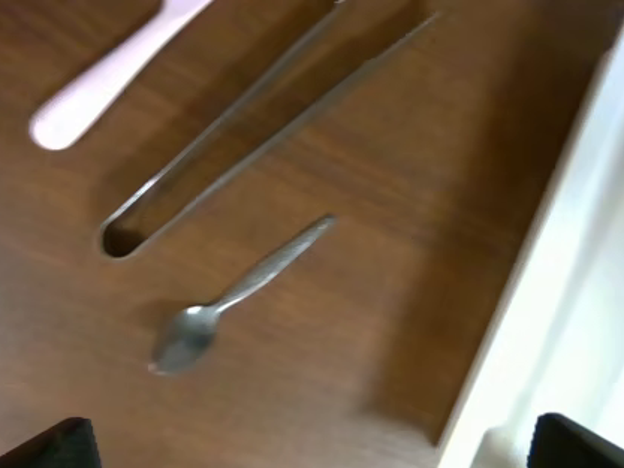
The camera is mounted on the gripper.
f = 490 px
**Tell me whether the small metal spoon at (190, 334) is left or right of the end effector.**
Should be left.

**Along the approach vector, what's the offset from the TCP to the small metal spoon at (190, 334)?**
Still 6.6 inches.

**What move in the gripper's own frame would carry the fingertips to the thin metal utensil at (370, 65)?**
1.2 inches right, 2.2 inches up and 9.3 inches forward, gripper frame.

**Would you say the grey metal handle at (280, 259) is left or right of the gripper?**
Going by the photo, left.

**How much farther forward along the approach axis is the grey metal handle at (280, 259) than the fingertips?**
Still 7.5 inches.

